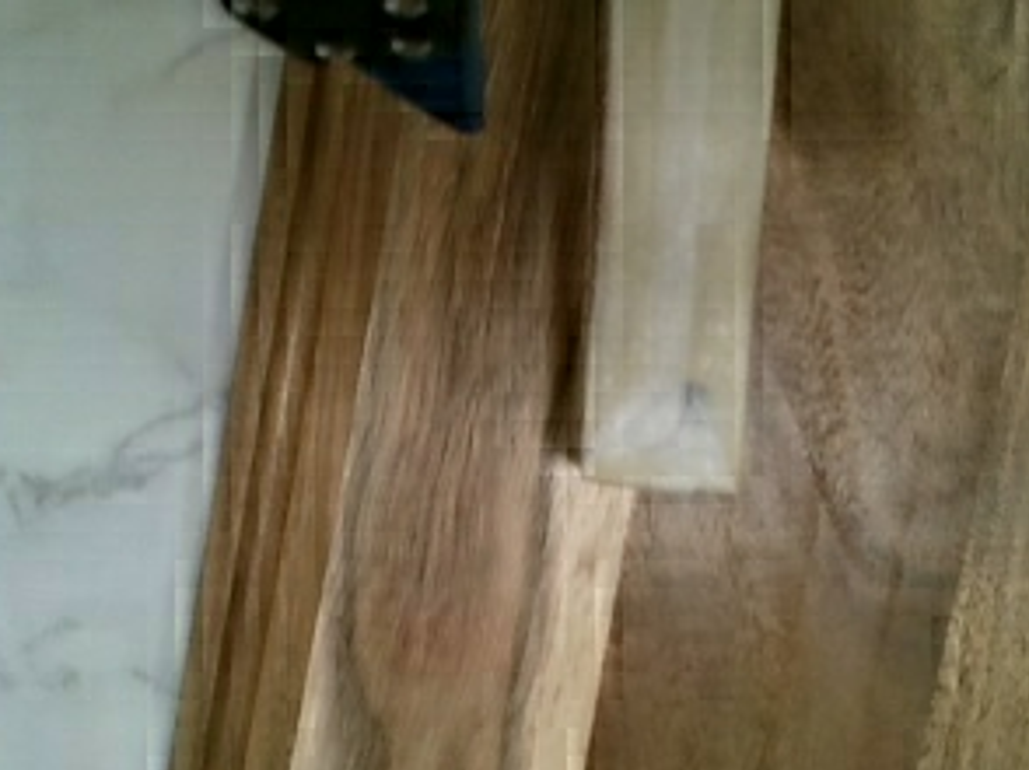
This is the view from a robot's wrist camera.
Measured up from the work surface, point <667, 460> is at 4cm.
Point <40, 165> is 0cm above the work surface.
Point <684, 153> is 5cm above the work surface.
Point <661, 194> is 4cm above the work surface.
